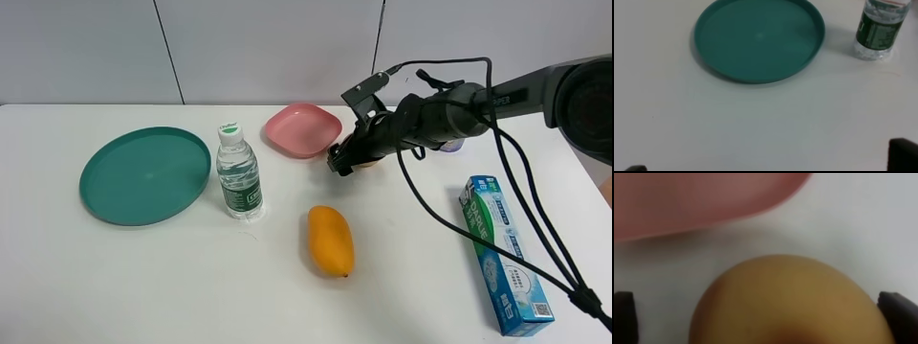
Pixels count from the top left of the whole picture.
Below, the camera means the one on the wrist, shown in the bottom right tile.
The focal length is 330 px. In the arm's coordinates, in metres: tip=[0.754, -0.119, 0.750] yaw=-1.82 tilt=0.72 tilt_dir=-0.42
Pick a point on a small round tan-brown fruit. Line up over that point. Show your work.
Small round tan-brown fruit: pixel (791, 310)
Going straight down, the gripper lands at: (758, 321)
Error right in the picture ≈ 0.002 m
Error up in the picture ≈ 0.000 m
Picture right, in the arm's axes = (cos(yaw), sin(yaw)) = (cos(-1.82), sin(-1.82)) = (-0.247, -0.969)
Picture up, in the arm's axes = (-sin(yaw), cos(yaw)) = (0.969, -0.247)
Move = error right · picture right + error up · picture up = 0.002 · (-0.247, -0.969) + 0.000 · (0.969, -0.247) = (0.000, -0.002) m
New position = tip + move = (0.754, -0.119) + (0.000, -0.002) = (0.754, -0.121) m
Length of the move = √(0.000² + (-0.002)²) = 0.002 m
Lined up before the move (within 0.02 m)? 0.002 < 0.02, so yes
